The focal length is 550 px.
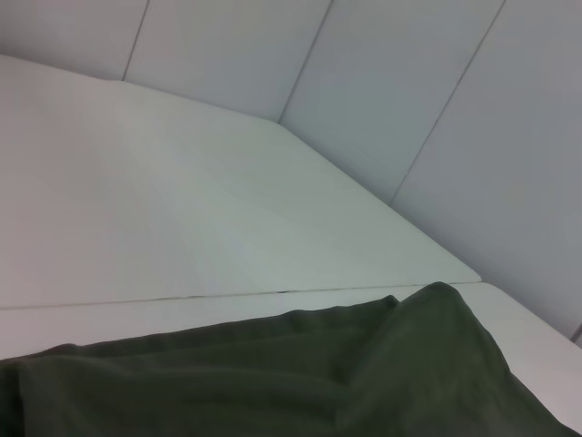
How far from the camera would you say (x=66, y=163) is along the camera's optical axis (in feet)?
1.964

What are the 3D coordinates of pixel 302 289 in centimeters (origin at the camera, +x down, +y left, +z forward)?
(7.0, -1.8, 57.5)

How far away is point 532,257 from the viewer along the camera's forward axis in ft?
2.892

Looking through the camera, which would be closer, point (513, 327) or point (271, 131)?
point (513, 327)

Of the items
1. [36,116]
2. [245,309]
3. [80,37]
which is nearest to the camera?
[245,309]

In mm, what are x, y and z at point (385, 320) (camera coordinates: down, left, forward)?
(103, -105, 579)

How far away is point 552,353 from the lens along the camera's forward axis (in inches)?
28.44

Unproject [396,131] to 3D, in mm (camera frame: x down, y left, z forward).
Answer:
(-173, -213, 1059)

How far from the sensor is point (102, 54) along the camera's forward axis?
93.1 cm

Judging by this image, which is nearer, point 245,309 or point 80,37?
point 245,309

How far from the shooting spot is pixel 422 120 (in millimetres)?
1024

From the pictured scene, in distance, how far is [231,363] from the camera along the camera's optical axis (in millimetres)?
411

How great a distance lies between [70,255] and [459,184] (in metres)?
0.714

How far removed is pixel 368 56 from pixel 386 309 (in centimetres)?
65.0

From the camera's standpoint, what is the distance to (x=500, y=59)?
92.9cm

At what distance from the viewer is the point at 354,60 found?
1126 millimetres

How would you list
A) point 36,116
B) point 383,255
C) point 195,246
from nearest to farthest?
point 195,246, point 36,116, point 383,255

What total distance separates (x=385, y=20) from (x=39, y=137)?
0.717 m

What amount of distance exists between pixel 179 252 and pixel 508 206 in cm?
60.4

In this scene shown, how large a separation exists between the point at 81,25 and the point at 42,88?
0.168m

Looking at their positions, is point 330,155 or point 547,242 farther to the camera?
point 330,155

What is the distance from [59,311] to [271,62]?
87.2 cm

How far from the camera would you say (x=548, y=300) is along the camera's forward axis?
862 millimetres
